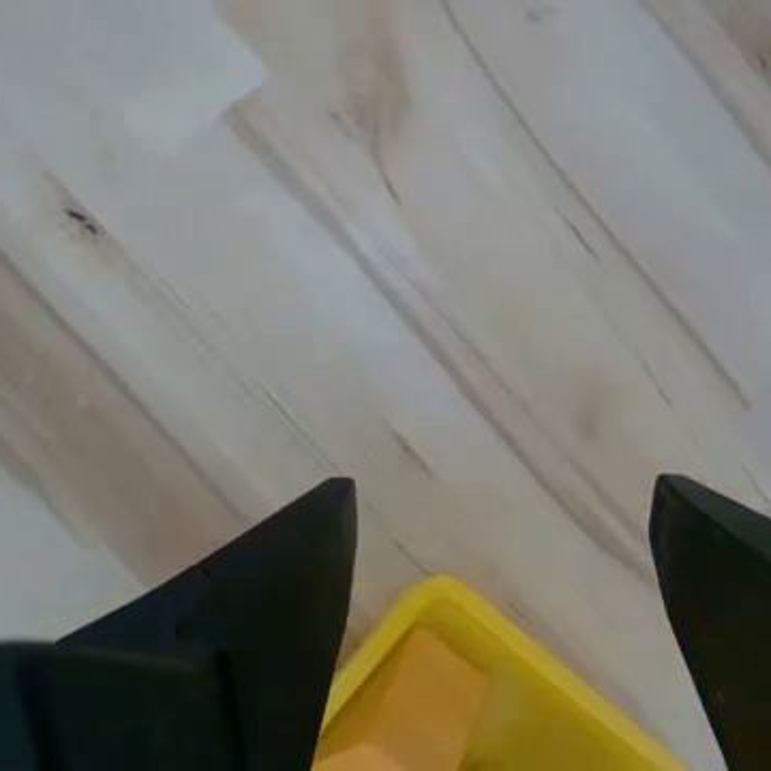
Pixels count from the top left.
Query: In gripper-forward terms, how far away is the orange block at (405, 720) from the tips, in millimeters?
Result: ~53 mm
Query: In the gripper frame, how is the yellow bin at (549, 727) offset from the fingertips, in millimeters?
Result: 23 mm to the right, 119 mm down and 70 mm forward
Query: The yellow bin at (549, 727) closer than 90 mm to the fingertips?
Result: No
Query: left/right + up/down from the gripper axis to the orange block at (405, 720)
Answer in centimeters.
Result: 2.1 cm to the left and 9.9 cm down
